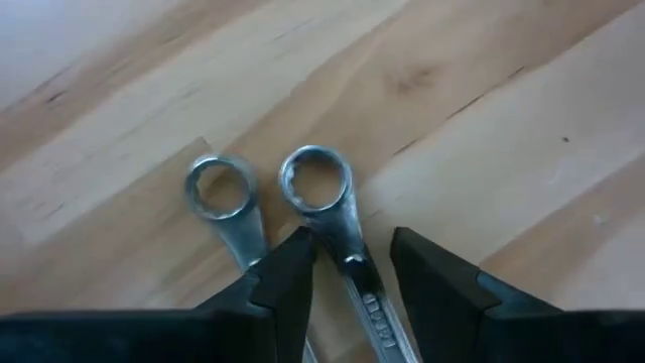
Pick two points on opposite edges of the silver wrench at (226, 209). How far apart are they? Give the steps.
Physical span ≈ 1.9 cm
Opposite edges: (209, 223), (256, 188)
Apparent span = √((256 - 209)² + (223 - 188)²) = 59 px
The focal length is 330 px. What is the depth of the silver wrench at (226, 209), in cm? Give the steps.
Distance = focal length × physical span / apparent span = 330 × 1.9 / 59 = 10.6 cm
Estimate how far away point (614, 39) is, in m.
0.104
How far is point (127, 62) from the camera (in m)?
0.107
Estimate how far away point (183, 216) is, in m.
0.109
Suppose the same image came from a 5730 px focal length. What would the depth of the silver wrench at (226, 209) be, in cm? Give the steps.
Distance = focal length × physical span / apparent span = 5730 × 1.9 / 59 = 184.5 cm
